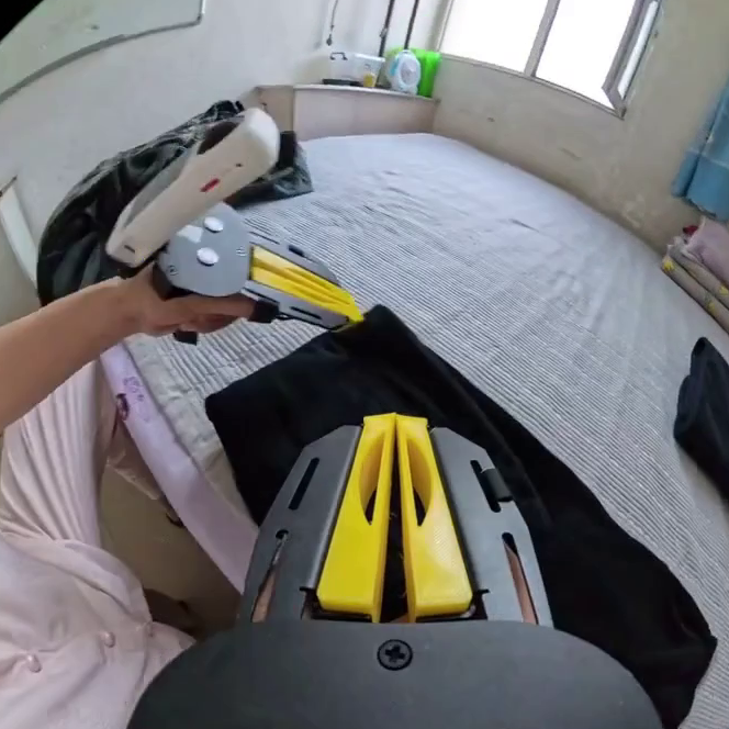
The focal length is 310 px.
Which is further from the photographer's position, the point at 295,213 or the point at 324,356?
the point at 295,213

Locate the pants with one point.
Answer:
[530,513]

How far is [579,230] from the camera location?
119.4 centimetres

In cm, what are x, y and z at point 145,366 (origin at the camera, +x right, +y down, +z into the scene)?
(-35.9, -1.0, 44.3)

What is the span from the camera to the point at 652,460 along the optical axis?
1.328 ft

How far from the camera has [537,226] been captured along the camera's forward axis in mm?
1063

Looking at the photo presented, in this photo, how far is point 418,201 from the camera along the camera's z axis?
1005 mm

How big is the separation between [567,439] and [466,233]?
0.69 meters

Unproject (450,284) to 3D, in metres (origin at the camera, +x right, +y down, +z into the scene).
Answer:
(0.186, -0.181, 0.663)

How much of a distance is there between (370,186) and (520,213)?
62.6 cm

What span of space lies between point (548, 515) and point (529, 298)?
1.814 feet

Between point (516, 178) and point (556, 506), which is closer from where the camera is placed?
point (556, 506)

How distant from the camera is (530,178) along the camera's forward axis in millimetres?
1761

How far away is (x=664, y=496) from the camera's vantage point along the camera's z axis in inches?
14.02

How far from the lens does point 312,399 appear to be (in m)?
0.39

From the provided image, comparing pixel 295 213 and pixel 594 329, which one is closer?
pixel 594 329

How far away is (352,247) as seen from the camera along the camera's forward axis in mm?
725

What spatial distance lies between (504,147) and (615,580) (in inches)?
109.83
